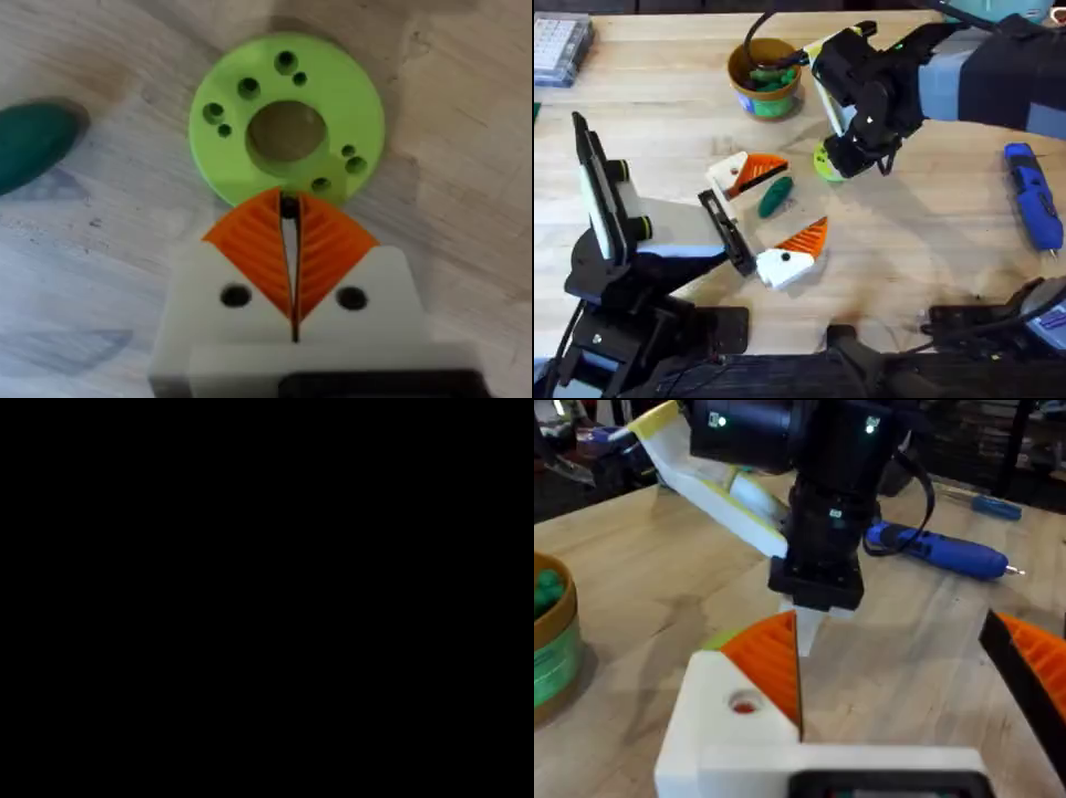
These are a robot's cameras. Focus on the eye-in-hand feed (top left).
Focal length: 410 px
Euclidean distance the surface at (411, 260) to the lime-green disc at (286, 118): 11.5 cm
range to the surface at (313, 90): 17.3 cm
the surface at (408, 324) or the surface at (300, 143) in front: the surface at (408, 324)
the lime-green disc at (286, 118) z-depth: 19.5 cm
